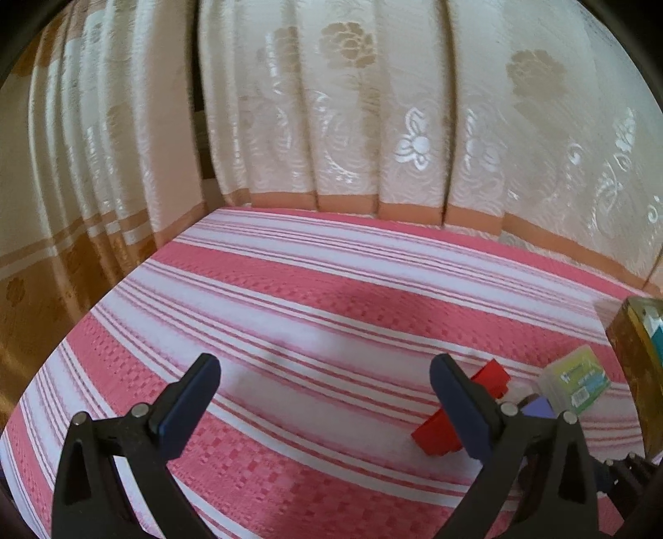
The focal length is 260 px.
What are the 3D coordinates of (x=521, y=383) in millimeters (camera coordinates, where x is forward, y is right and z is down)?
(140, 153, 77)

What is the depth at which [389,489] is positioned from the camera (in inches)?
4.00

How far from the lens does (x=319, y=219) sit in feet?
1.20

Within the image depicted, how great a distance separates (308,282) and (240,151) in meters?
0.27

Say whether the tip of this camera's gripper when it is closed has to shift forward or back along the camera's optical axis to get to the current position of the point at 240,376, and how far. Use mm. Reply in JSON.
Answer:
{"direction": "forward", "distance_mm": 36}

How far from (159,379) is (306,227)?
0.860 feet

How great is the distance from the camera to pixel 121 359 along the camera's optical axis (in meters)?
0.17

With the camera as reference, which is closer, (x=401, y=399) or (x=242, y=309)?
(x=401, y=399)

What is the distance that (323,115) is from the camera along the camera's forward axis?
0.29 metres

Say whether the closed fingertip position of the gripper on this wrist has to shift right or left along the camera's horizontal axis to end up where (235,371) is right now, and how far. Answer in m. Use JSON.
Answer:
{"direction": "left", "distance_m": 0.064}

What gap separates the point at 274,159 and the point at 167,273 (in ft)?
0.75

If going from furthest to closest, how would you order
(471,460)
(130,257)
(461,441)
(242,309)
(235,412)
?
1. (130,257)
2. (242,309)
3. (235,412)
4. (471,460)
5. (461,441)

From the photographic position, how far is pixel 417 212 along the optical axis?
1.088 ft

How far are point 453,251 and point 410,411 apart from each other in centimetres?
21.9

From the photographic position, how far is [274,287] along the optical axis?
0.797 ft

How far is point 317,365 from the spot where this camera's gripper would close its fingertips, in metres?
0.05

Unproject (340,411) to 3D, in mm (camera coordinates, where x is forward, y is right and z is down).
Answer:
(145, 10, 80)

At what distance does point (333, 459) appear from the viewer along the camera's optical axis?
0.12 metres

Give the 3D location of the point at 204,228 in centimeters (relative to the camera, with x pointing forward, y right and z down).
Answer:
(36.8, -19.3, -8.9)

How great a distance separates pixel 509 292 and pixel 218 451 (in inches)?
11.87

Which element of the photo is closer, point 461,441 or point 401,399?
point 461,441

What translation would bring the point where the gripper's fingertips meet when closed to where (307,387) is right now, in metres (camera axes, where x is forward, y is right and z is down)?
(0.029, -0.011, 0.034)

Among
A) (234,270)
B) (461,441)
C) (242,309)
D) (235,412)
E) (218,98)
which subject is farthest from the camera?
(218,98)

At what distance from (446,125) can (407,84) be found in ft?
0.23

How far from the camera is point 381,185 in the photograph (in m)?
0.33

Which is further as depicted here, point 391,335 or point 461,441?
point 391,335

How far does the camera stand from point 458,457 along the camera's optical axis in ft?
0.36
